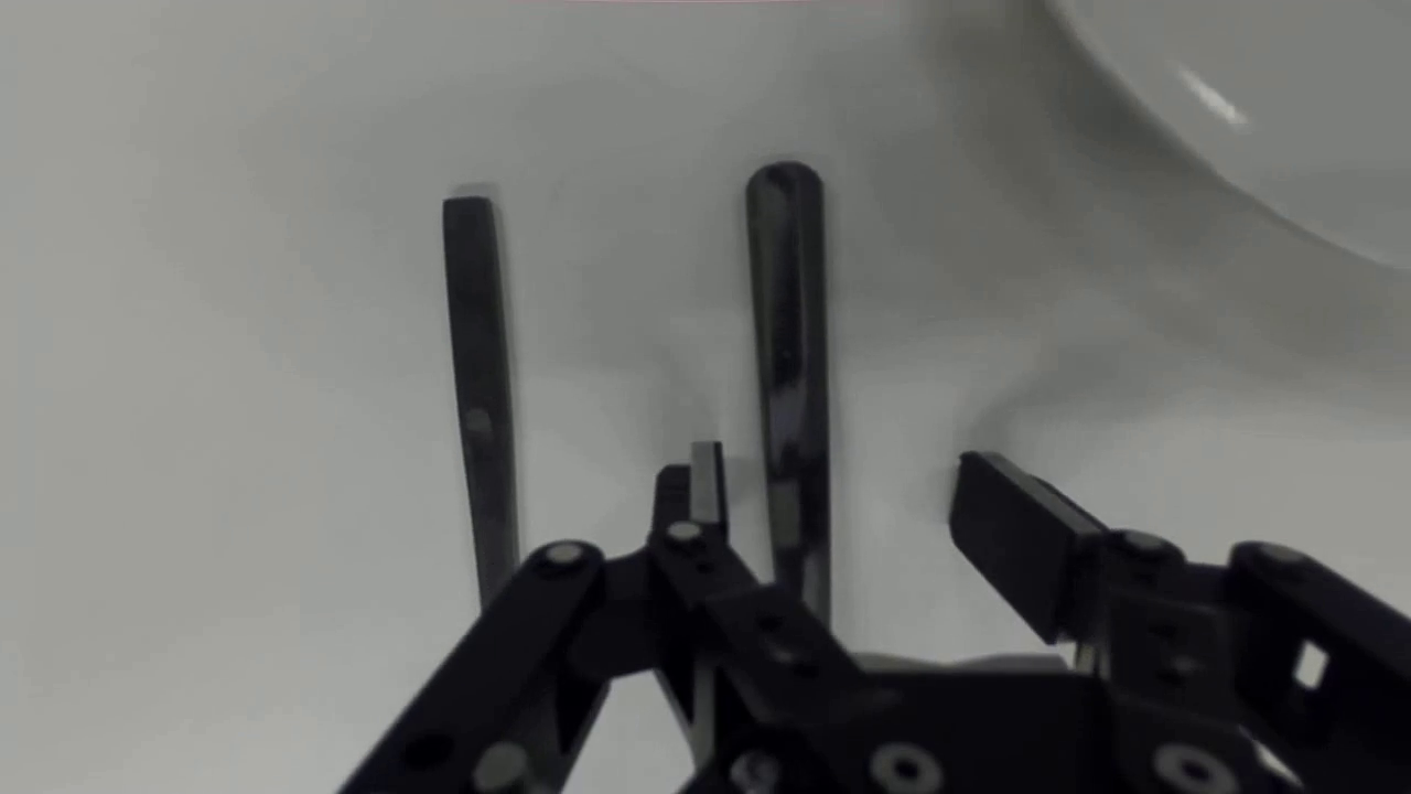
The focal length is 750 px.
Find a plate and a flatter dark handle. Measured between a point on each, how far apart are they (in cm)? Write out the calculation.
Plate: at (1271, 78), depth ≈ 13.4 cm
Flatter dark handle: at (786, 185), depth ≈ 15.3 cm
Difference in the image plane ≈ 8.5 cm
Depth difference = 15.3 − 13.4 = 1.9 cm
Total distance = √(difference in the image plane² + depth difference²) = √(8.5² + 1.9²) = 8.7 cm
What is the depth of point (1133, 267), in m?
0.153
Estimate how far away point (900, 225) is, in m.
0.156
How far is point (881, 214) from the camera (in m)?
0.155
